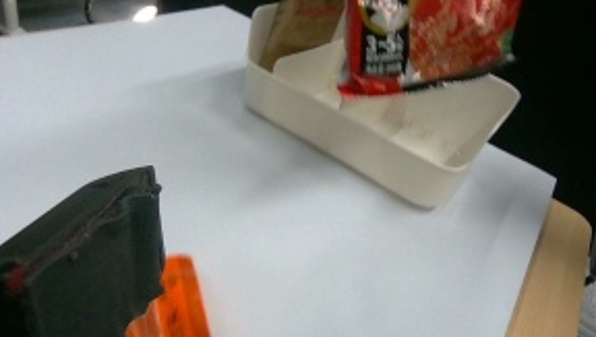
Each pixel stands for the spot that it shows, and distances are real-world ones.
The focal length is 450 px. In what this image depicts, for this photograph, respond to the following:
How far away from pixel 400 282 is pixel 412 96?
23.1 cm

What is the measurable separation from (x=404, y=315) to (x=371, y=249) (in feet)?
0.188

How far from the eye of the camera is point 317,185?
37.4 centimetres

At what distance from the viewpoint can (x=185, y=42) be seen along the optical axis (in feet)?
1.735

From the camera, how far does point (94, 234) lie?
2.69 inches

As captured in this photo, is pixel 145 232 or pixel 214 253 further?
pixel 214 253

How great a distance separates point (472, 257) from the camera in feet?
1.138

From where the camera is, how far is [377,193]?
0.385 m

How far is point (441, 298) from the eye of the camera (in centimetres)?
30.5

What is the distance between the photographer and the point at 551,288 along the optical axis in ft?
1.146

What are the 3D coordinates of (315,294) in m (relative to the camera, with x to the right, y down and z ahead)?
(0.012, 0.080, 0.284)

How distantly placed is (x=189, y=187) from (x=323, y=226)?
0.103m

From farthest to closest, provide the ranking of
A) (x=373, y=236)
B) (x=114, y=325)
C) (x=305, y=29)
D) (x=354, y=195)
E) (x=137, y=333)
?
(x=305, y=29), (x=354, y=195), (x=373, y=236), (x=137, y=333), (x=114, y=325)

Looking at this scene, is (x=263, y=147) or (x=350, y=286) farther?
(x=263, y=147)

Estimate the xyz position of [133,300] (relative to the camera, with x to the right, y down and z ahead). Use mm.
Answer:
(-28, 23, 79)

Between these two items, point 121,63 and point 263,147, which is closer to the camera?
point 263,147

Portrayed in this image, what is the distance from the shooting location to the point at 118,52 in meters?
0.473

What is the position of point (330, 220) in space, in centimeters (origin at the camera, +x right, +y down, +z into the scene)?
(2.5, 4.0, 34.3)

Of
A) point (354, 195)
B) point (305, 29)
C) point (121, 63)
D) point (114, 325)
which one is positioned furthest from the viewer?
point (121, 63)

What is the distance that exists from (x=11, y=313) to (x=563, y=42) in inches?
27.88

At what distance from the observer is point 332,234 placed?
331 mm

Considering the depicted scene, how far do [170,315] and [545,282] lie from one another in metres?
0.295

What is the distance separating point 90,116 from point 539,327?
382 mm
